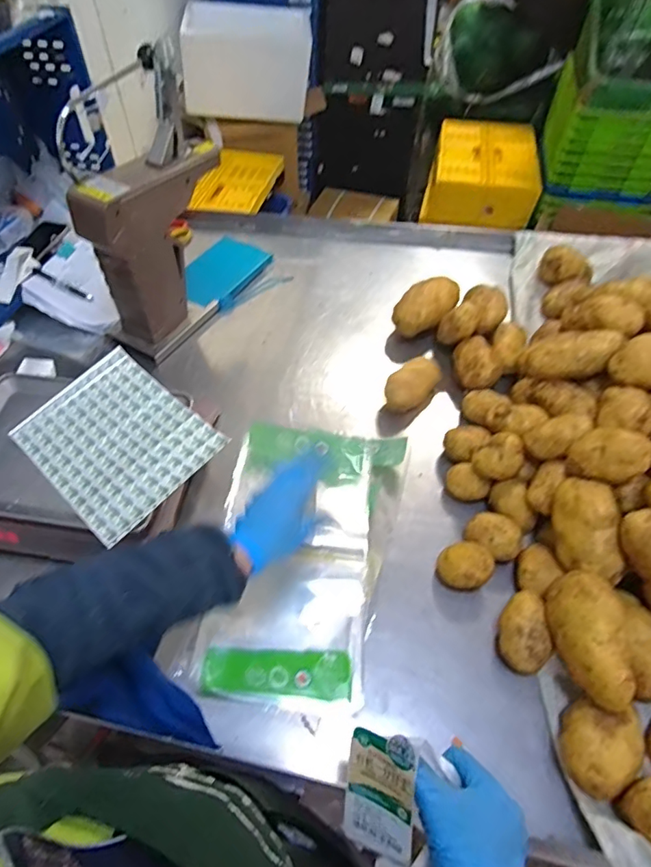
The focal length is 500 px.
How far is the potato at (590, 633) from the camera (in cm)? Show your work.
Endpoints: (572, 571), (614, 713)
Real size ≈ 16.7 cm
Apparent size = sqrt((614 - 572)^2 + (713 - 571)^2) = 148 px
Distance = focal length * real size / apparent size = 500 * 16.7 / 148 = 56.4 cm
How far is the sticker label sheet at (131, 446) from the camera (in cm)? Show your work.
Endpoints: (58, 494), (170, 392)
Real size ≈ 21.7 cm
Apparent size = sqrt((170 - 58)^2 + (494 - 392)^2) = 151 px
Distance = focal length * real size / apparent size = 500 * 21.7 / 151 = 71.9 cm
